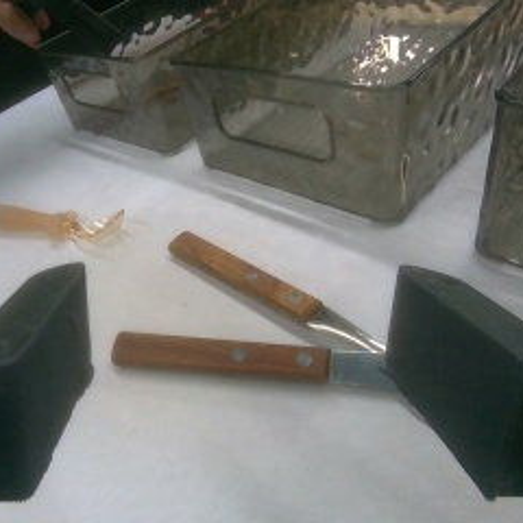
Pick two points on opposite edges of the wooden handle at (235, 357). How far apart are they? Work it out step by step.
Real span: about 9.5 cm
Edge pixels: (114, 347), (327, 365)
Span in pixels = sqrt((327 - 114)^2 + (365 - 347)^2) = 214 px
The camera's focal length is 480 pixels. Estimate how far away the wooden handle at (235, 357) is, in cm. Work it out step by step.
Depth = focal length * real span / span in pixels = 480 * 9.5 / 214 = 21.3 cm
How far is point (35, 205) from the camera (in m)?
0.362
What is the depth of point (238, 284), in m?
0.234
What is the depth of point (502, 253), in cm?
20.5
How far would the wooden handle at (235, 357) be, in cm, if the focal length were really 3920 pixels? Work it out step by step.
Depth = focal length * real span / span in pixels = 3920 * 9.5 / 214 = 174.0 cm
